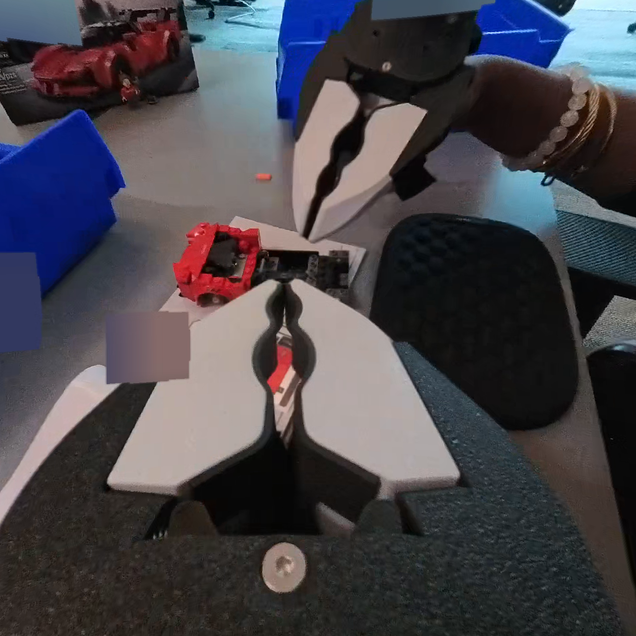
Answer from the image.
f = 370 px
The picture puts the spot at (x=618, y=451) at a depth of 8.8 inches.
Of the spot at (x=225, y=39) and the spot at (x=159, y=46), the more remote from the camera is the spot at (x=225, y=39).
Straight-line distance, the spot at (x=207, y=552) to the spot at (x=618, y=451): 10.0 inches.
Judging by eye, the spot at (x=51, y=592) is 1.9 inches from the camera.
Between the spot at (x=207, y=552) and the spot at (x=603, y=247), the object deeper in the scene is the spot at (x=603, y=247).
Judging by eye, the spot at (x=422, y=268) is 11.3 inches from the camera.
